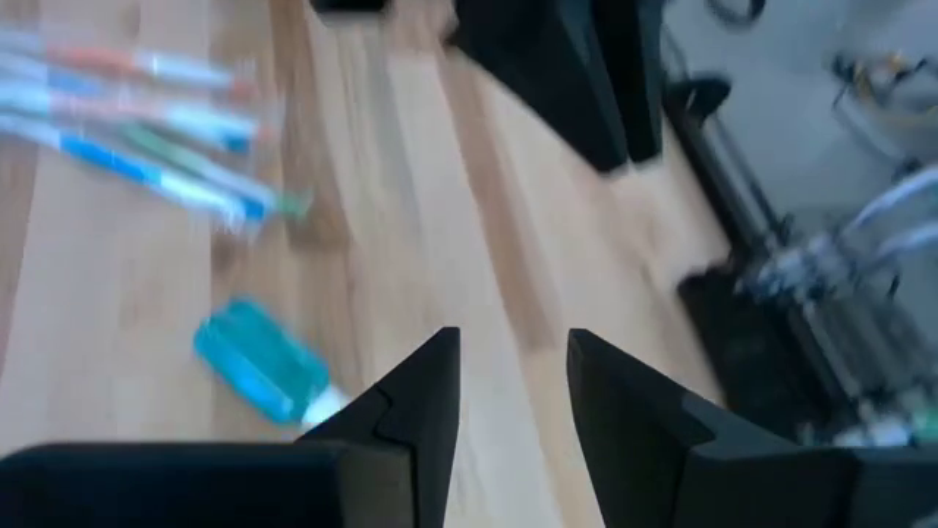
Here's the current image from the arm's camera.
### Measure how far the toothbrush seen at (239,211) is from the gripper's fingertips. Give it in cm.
23.5 centimeters in a straight line.

